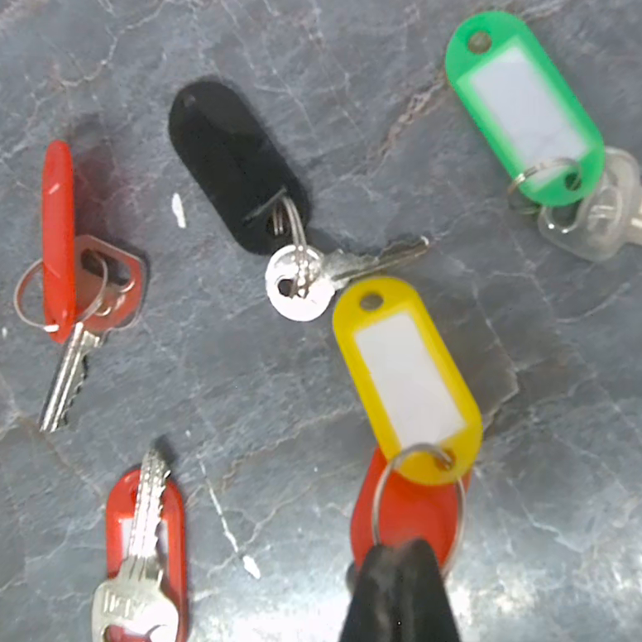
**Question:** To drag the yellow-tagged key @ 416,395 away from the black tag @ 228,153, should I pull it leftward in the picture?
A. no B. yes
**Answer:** A

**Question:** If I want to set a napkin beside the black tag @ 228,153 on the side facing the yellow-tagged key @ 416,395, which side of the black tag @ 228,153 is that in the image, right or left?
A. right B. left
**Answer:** A

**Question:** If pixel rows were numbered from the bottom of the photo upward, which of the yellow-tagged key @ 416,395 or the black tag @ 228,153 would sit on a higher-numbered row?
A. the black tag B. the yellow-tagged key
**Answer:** A

